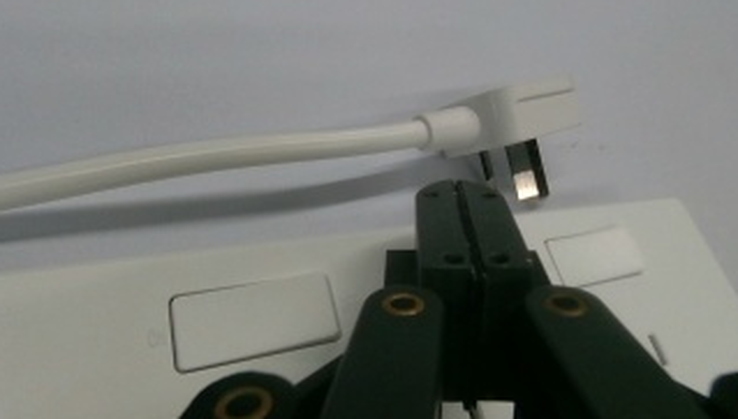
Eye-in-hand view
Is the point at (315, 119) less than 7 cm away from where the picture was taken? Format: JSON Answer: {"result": false}
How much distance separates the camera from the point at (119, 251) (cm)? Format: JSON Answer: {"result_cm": 12.0}
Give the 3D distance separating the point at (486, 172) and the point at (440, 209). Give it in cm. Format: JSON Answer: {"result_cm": 6.7}
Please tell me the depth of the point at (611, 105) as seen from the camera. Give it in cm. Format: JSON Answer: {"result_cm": 21.1}
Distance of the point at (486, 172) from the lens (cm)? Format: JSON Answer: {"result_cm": 15.7}
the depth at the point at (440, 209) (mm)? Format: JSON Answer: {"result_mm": 95}
